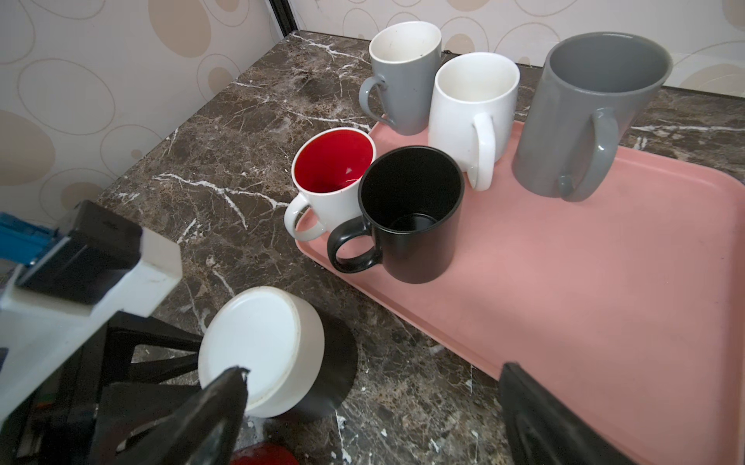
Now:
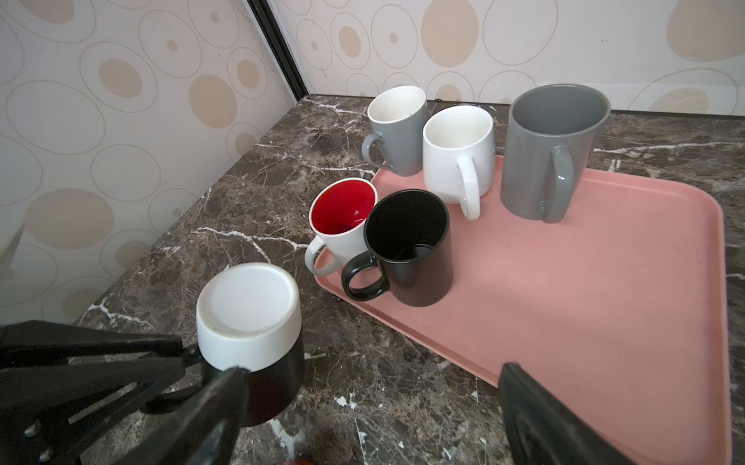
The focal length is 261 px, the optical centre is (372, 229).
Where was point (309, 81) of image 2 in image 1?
[299, 14]
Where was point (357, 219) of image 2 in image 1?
[349, 178]
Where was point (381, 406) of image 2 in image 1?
[363, 389]
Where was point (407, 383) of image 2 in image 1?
[394, 367]
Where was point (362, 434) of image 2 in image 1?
[341, 418]
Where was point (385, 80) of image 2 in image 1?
[389, 20]
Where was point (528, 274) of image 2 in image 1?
[537, 256]
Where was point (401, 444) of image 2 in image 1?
[383, 432]
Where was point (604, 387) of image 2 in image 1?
[610, 385]
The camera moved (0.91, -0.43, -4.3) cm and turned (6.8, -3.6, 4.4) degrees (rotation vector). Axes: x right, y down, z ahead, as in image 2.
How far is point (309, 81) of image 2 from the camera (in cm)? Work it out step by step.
Match in image 1: (299, 14)
Lens distortion: small, but non-square pixels can throw off triangulation
Depth by eye ≈ 72.3 cm
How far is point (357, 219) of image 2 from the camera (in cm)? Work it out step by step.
Match in image 1: (349, 178)
Lens distortion: small
Without the rotation = (349, 178) rotated by (-6.8, 3.6, -4.4) degrees = (363, 211)
Parallax in y = 211 - 219 = -8 px, too small to triangulate
Depth by eye ≈ 35.2 cm
